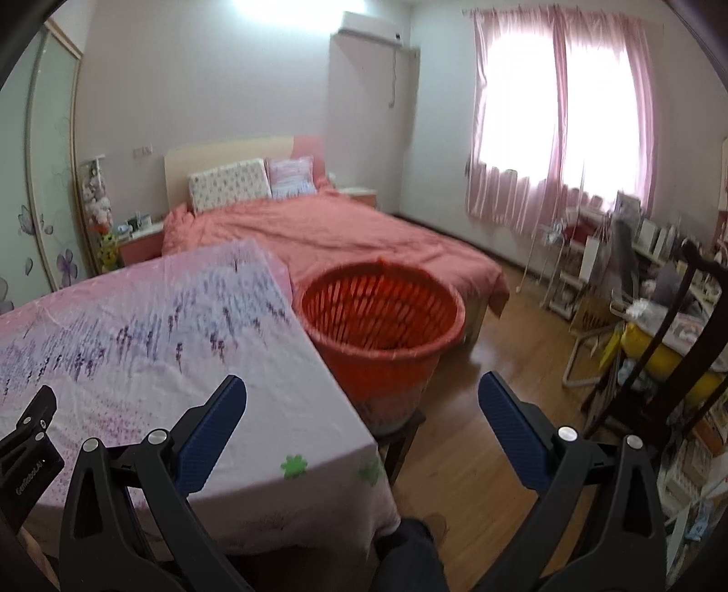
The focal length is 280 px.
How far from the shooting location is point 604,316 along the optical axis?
1201mm

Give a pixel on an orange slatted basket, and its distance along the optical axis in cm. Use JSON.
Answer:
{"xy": [382, 314], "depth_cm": 56.1}

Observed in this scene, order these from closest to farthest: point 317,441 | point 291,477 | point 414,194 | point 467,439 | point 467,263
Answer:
point 291,477 < point 317,441 < point 467,439 < point 467,263 < point 414,194

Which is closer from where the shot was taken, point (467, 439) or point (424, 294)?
point (424, 294)

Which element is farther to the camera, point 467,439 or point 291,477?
point 467,439

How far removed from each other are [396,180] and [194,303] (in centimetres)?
297.2

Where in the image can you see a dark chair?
(664, 330)

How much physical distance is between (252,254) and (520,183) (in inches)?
83.77

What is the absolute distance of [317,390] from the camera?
0.831ft

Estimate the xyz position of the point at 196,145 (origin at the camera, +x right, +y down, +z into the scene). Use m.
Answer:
(-1.296, -1.164, 1.663)

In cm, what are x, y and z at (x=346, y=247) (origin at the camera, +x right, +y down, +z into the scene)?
(-7.6, -21.8, 122.4)

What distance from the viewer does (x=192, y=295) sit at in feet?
1.255

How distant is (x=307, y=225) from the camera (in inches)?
59.33

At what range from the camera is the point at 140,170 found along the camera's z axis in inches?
58.31

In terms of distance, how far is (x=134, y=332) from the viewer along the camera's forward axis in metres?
0.293

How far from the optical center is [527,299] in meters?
1.753

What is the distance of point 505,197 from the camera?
202.2 cm

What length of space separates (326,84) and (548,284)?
8.355 feet

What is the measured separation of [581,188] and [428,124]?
167.0cm
